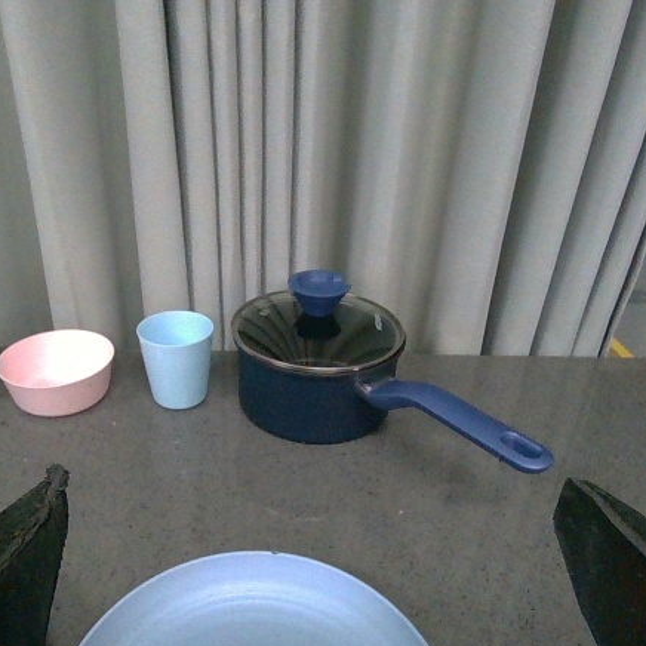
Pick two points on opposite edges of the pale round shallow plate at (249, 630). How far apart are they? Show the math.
True size ≈ 19.7 cm
Edges: (91, 631), (417, 631)
Size in pixels = 417 - 91 = 326 px
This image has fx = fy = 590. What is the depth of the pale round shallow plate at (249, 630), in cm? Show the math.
Distance = focal length · true size / size in pixels = 590 · 19.7 / 326 = 35.7 cm
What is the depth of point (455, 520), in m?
0.476
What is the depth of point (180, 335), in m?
0.633
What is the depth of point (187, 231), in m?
0.646
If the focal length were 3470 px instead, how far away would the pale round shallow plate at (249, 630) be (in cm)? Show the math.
Distance = focal length · true size / size in pixels = 3470 · 19.7 / 326 = 209.7 cm
